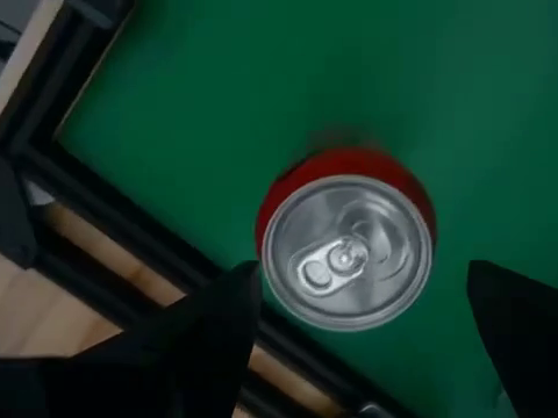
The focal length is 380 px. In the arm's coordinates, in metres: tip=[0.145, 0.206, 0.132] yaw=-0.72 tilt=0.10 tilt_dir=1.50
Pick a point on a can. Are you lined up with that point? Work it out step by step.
Can: at (345, 226)
Where the gripper would land: (360, 256)
Offset right in the image ≈ -0.005 m
Offset up in the image ≈ 0.010 m
Image right, in the arm's axes = (cos(yaw), sin(yaw)) = (cos(-0.72), sin(-0.72)) = (0.752, -0.659)
Image up, in the arm's axes = (-sin(yaw), cos(yaw)) = (0.659, 0.752)
Move = offset right × image right + offset up × image up = -0.005 × (0.752, -0.659) + 0.010 × (0.659, 0.752) = (0.003, 0.011) m
Target = tip + move = (0.145, 0.206) + (0.003, 0.011) = (0.148, 0.217) m
Distance to move = √(0.003² + 0.011²) = 0.011 m
Lined up (within 0.02 m)? 0.011 < 0.02, so yes
